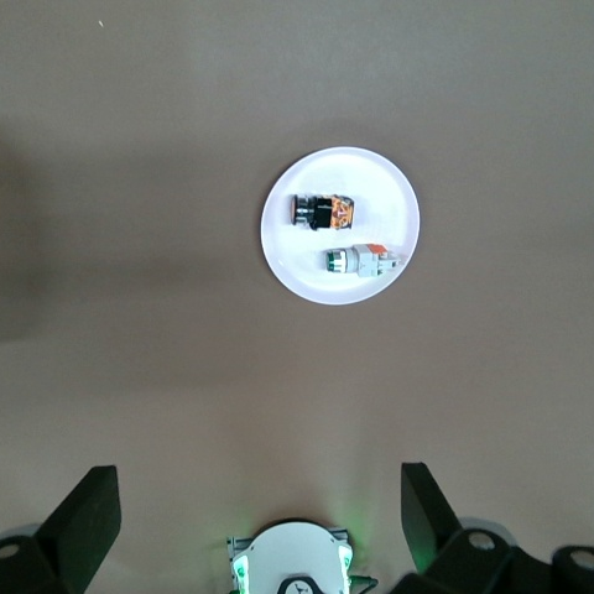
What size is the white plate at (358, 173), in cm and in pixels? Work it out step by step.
Actual span ≈ 18.5 cm
Edges: (261, 225), (418, 225)
Apparent span = 418 - 261 = 157 px
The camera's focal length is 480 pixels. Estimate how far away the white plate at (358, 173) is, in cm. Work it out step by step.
Depth = focal length · actual span / apparent span = 480 · 18.5 / 157 = 56.6 cm
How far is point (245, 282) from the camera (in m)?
0.580
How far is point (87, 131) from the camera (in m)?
0.499
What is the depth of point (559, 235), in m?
0.596
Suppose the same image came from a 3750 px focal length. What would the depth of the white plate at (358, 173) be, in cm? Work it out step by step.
Depth = focal length · actual span / apparent span = 3750 · 18.5 / 157 = 441.9 cm
